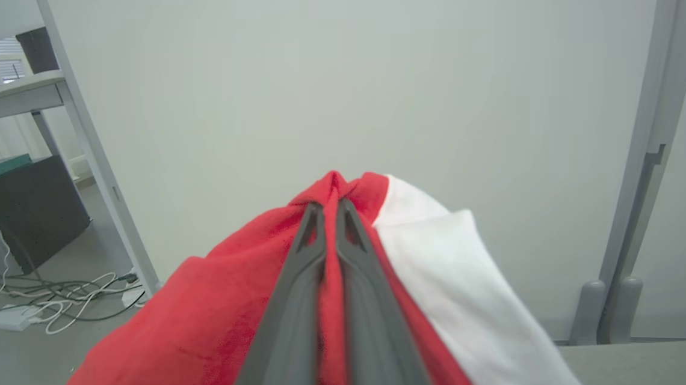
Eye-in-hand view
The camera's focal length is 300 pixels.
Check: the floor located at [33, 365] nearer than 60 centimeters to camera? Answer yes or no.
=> No.
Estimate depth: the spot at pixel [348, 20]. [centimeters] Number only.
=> 44.1
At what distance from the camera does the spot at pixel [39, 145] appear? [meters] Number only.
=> 2.044
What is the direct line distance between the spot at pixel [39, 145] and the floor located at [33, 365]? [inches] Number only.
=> 78.4
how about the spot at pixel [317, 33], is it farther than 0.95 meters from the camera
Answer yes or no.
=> No.
